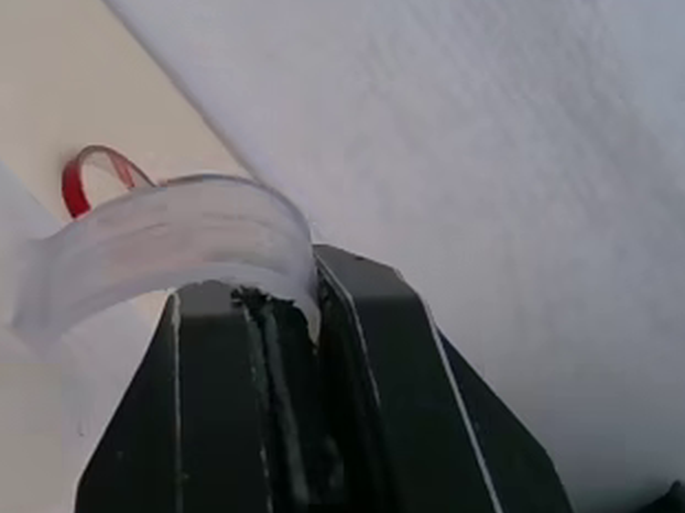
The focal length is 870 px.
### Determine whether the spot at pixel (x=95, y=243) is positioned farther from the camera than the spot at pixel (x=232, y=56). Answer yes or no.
no

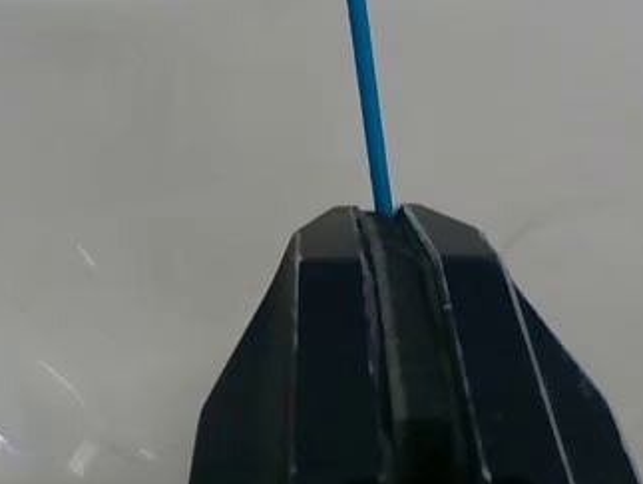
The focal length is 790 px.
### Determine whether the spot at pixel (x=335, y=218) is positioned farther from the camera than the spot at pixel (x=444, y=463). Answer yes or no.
yes

